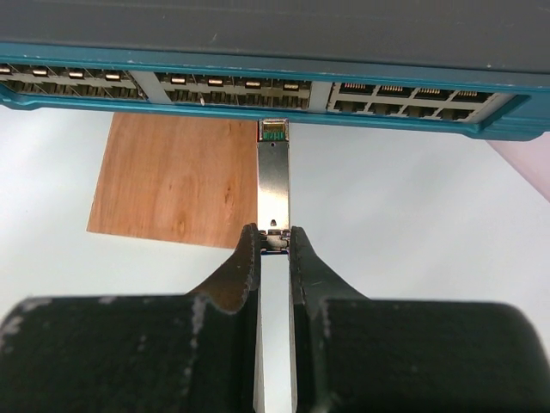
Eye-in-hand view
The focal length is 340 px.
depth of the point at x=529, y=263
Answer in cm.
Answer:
34.9 cm
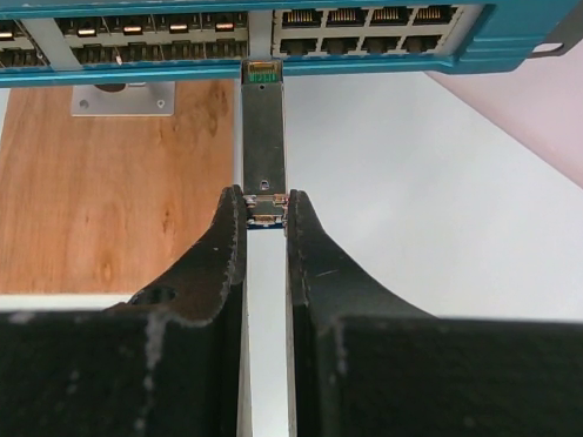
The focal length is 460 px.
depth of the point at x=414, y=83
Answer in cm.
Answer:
49.4 cm
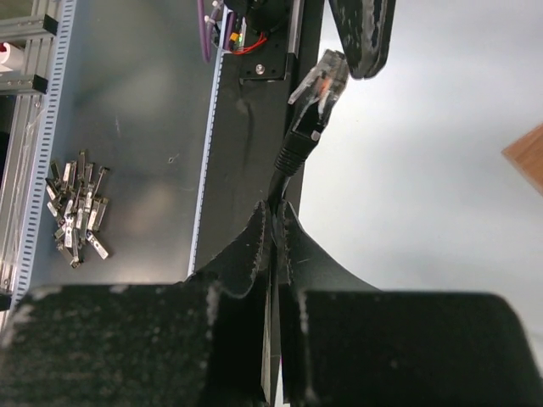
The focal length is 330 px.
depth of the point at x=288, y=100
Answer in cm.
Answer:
50.7 cm
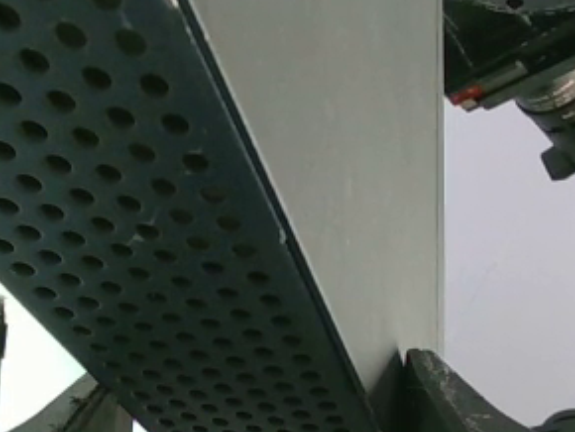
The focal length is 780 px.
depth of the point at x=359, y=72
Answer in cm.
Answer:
13.2 cm
